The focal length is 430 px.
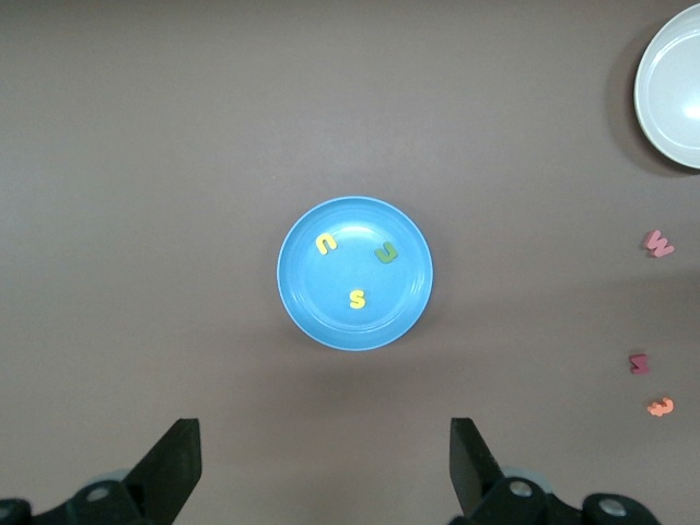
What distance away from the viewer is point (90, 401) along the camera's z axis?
0.588 m

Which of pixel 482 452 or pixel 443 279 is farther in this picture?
pixel 443 279

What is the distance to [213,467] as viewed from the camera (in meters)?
0.594

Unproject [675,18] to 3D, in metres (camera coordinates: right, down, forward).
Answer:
(0.378, -0.293, 0.496)

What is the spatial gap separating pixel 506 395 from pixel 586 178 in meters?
0.304

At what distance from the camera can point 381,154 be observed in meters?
0.545

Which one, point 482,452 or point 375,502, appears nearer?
point 482,452

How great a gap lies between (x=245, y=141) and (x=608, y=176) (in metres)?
0.470

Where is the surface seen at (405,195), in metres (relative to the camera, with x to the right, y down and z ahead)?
(0.067, -0.093, 0.550)

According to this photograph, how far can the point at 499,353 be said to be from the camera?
0.568 metres

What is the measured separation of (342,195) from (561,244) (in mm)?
293

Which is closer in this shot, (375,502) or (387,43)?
(387,43)

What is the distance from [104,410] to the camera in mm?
589

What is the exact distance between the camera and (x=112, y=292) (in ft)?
1.876

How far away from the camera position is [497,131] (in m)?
0.539

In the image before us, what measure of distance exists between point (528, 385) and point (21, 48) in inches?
31.40

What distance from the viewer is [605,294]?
1.826ft

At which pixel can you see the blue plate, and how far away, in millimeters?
[318, 295], 558 millimeters
